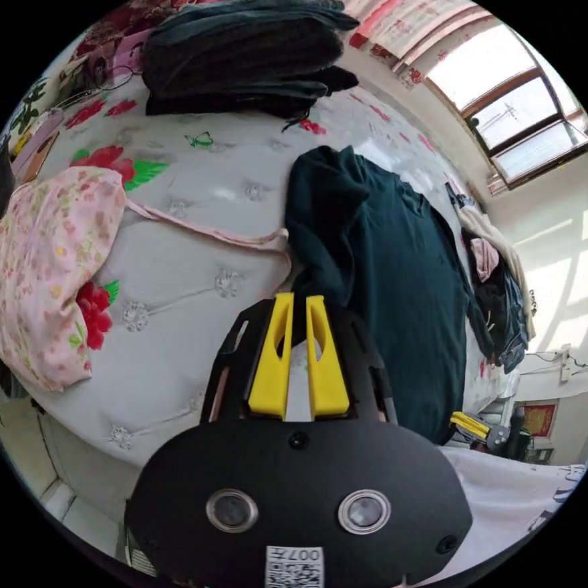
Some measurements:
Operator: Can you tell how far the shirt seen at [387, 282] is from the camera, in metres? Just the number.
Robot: 0.322
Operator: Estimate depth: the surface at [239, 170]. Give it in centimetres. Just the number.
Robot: 26.3
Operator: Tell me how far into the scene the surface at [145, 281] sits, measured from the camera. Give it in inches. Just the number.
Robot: 7.3
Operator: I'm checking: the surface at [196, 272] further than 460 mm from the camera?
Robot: No.
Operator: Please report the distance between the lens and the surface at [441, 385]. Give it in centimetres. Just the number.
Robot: 33.3
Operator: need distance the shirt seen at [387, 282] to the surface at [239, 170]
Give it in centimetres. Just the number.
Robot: 32.7
